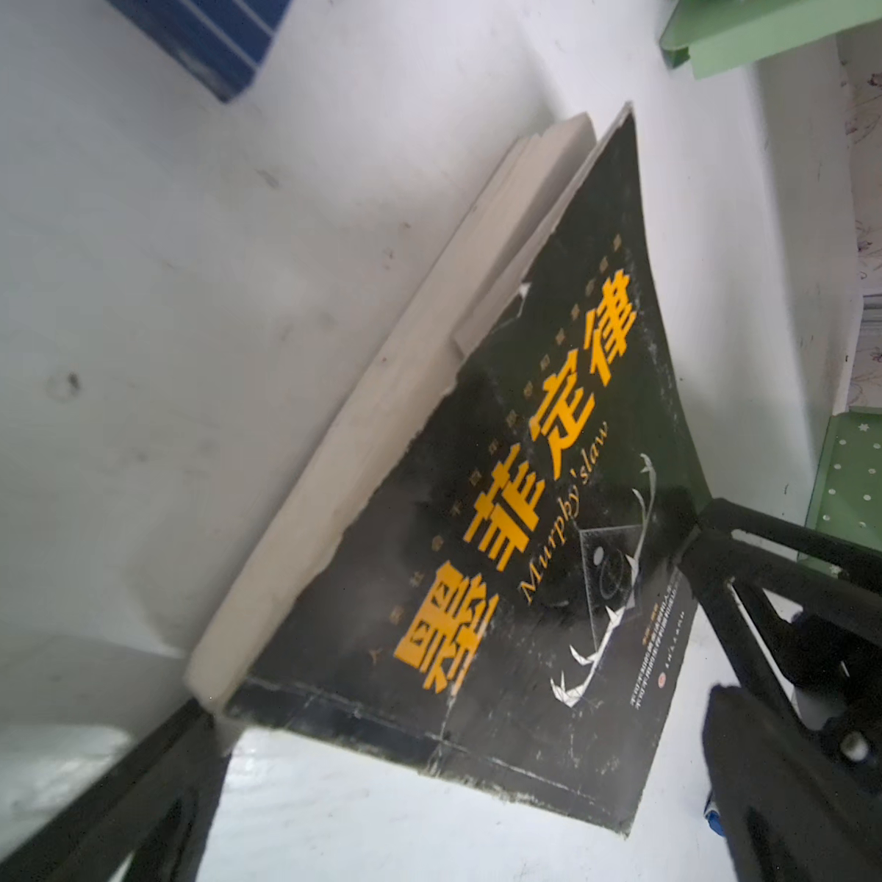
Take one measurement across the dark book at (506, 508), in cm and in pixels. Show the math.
Real size ≈ 15.6 cm
Edges: (426, 773), (627, 109)
Size in pixels = √((627 − 426)² + (773 − 109)²) = 694 px
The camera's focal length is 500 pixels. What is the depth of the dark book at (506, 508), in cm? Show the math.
Depth = focal length × real size / size in pixels = 500 × 15.6 / 694 = 11.2 cm
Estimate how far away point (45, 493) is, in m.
0.075
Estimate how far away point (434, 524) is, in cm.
10.6
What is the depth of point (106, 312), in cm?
7.7
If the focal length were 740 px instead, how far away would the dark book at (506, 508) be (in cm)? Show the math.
Depth = focal length × real size / size in pixels = 740 × 15.6 / 694 = 16.6 cm
